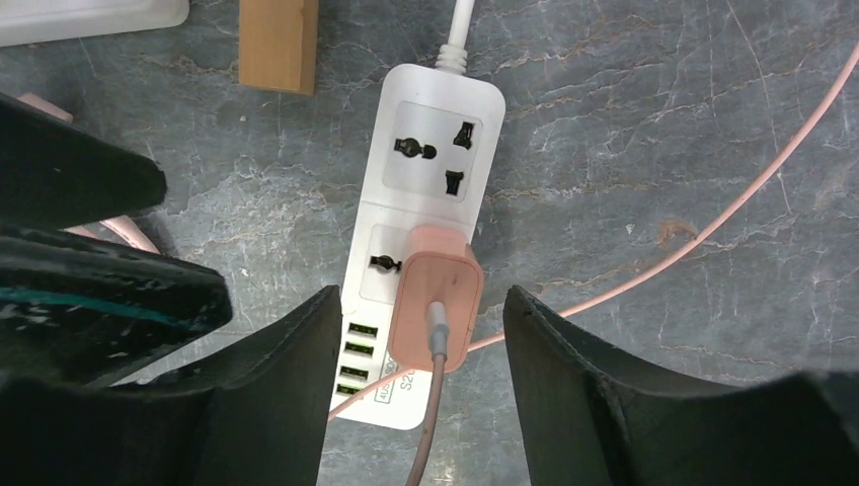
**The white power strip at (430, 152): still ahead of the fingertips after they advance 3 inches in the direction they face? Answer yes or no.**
No.

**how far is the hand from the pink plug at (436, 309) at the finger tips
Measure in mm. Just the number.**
13

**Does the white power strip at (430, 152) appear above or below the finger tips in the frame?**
Above.

